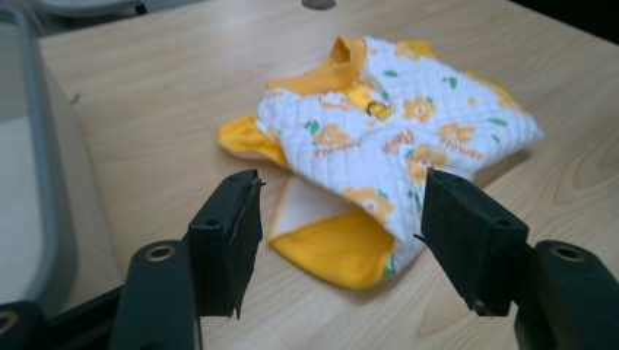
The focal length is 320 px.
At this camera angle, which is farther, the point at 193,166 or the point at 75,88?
the point at 75,88

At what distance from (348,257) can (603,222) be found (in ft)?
0.622

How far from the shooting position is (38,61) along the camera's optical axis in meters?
0.191

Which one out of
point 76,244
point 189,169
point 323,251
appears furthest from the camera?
point 189,169

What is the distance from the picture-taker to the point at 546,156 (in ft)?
0.866

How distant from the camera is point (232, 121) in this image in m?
0.266

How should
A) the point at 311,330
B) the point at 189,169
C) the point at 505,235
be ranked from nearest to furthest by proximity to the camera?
the point at 505,235 → the point at 311,330 → the point at 189,169

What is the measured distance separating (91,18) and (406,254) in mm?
1835

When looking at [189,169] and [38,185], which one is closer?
[38,185]

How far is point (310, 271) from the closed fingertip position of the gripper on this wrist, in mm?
99

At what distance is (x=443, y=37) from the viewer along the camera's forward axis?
0.387 metres

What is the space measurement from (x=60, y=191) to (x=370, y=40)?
0.912 feet

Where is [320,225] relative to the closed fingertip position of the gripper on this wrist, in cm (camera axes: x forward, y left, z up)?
(10.3, 0.2, -2.8)

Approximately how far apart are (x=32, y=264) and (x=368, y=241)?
0.690 feet

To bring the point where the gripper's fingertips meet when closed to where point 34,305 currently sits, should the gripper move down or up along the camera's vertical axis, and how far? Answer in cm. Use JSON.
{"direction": "down", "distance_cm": 1.8}

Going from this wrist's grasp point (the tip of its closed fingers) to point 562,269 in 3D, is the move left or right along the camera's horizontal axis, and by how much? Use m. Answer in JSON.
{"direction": "right", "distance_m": 0.038}

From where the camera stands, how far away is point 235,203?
81mm

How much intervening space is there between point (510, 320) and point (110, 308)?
0.670 feet

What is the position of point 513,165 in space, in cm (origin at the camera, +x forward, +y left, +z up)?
(25.7, -16.8, 0.7)

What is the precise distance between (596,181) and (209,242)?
308mm

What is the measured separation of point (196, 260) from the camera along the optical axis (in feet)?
0.234

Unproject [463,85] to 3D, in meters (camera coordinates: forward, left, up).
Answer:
(0.271, -0.134, 0.077)

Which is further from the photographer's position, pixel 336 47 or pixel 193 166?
pixel 336 47

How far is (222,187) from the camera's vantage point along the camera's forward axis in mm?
90

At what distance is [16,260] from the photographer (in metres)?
0.196

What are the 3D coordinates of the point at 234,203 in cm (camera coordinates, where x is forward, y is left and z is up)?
(8.0, 1.9, -0.7)

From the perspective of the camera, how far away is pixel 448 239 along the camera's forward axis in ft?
0.284
